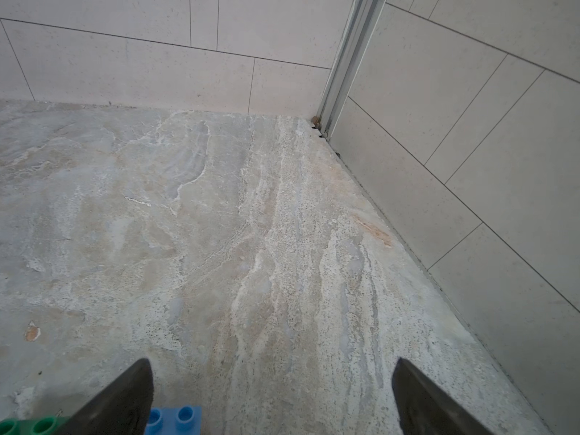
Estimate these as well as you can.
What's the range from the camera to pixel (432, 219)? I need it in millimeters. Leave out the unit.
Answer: 333
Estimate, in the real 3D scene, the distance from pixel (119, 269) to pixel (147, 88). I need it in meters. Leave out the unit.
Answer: 0.282
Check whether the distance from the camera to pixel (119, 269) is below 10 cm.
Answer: no
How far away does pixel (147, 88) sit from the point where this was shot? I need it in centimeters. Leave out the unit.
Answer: 35.1
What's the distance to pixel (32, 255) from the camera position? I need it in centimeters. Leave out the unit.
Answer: 17.4
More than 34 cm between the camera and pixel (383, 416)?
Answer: no
